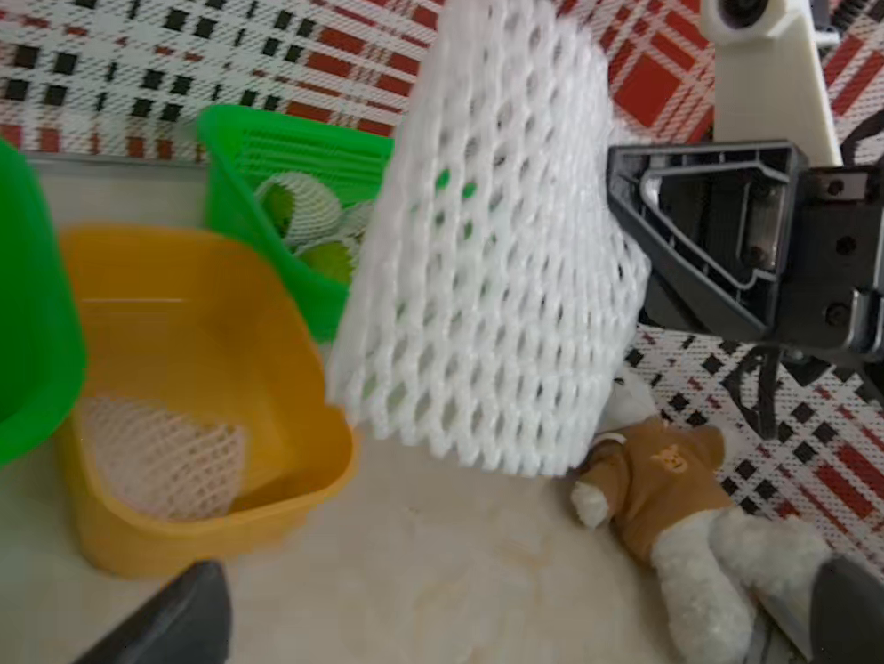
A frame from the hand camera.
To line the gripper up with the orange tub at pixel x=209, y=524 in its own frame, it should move 6.5 inches to the left and 7.0 inches down.
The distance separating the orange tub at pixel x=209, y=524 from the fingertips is 11.5 inches.
